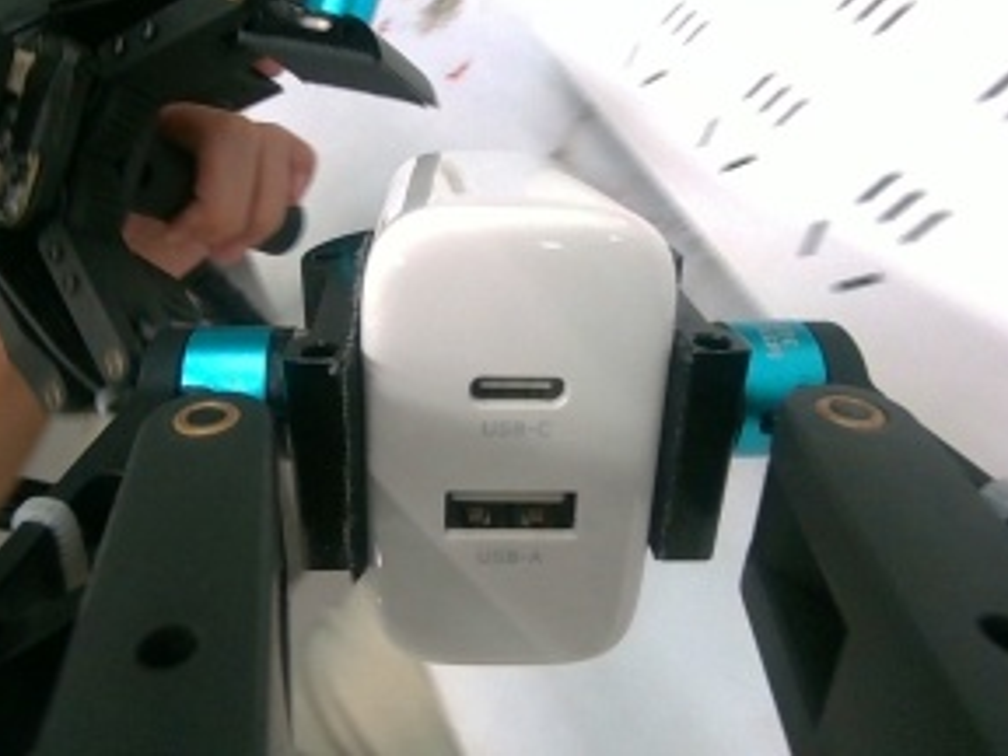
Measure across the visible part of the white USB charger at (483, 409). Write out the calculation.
Real span ≈ 3.3 cm
Edges: (369, 409), (659, 409)
Span in pixels = 659 − 369 = 290 px
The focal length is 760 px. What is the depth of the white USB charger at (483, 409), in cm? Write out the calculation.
Distance from the camera = focal length × real span / span in pixels = 760 × 3.3 / 290 = 8.6 cm
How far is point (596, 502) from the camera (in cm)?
9.0
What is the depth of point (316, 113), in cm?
42.7
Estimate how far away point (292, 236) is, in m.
0.28
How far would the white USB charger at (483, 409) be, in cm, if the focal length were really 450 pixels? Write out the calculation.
Distance from the camera = focal length × real span / span in pixels = 450 × 3.3 / 290 = 5.1 cm
